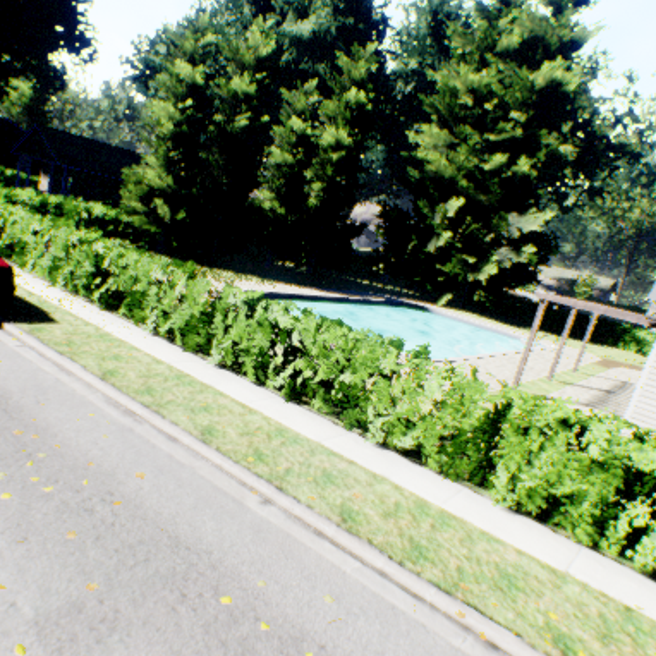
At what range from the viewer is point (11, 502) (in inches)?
216

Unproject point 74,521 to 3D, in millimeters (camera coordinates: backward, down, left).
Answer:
(-5479, 2040, 2680)

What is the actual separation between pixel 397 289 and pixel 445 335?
11700 millimetres

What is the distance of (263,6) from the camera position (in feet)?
158

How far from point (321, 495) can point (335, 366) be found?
133 inches

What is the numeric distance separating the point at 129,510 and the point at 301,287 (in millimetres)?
26624

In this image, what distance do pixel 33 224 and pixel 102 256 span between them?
3804 millimetres

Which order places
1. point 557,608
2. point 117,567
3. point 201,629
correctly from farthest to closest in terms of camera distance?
point 557,608, point 117,567, point 201,629

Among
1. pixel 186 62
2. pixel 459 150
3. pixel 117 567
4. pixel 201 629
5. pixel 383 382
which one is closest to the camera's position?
pixel 201 629

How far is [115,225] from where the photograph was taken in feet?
100

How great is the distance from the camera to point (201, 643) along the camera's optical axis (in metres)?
4.38

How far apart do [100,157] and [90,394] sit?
116 ft

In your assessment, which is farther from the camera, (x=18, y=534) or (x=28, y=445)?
(x=28, y=445)

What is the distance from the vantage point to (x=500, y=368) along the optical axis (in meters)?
21.9

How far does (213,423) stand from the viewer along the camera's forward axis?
8.77 meters

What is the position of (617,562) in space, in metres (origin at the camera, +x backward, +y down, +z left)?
(-7.76, 3.27, -3.97)

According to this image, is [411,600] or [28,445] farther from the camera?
[28,445]

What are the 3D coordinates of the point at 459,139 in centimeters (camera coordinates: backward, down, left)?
(-4279, -1386, -955)

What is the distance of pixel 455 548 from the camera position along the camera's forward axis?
690cm

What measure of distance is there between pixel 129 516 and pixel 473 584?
3.94 m

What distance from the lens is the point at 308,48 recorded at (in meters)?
43.0

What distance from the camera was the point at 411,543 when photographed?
6.72 metres

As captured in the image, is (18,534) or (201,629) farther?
(18,534)
